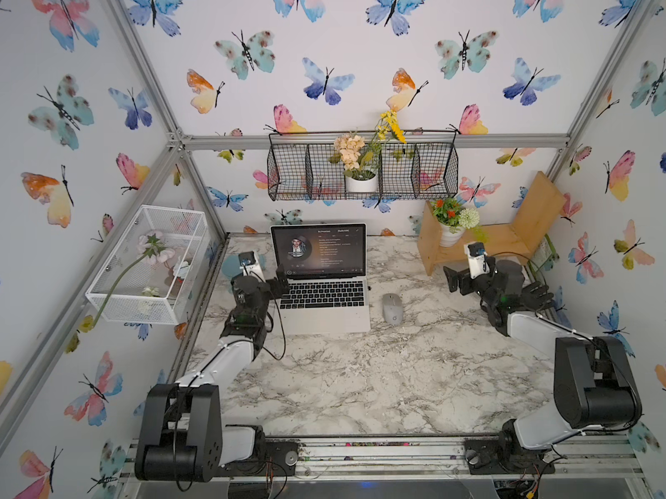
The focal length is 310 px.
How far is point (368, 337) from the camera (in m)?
0.961
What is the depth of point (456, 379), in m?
0.882
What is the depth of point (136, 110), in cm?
80.9
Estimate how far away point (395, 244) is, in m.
1.210
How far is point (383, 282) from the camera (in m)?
1.096
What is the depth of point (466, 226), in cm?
97.9
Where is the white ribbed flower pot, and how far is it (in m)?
(448, 237), 1.050 m
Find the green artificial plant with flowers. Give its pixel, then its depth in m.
(448, 212), 0.974 m
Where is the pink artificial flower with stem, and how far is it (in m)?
(151, 246), 0.729 m
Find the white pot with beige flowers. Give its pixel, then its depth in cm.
(360, 171), 90.7 cm
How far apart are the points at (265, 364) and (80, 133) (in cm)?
69.2
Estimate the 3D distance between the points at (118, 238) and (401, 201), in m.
0.805
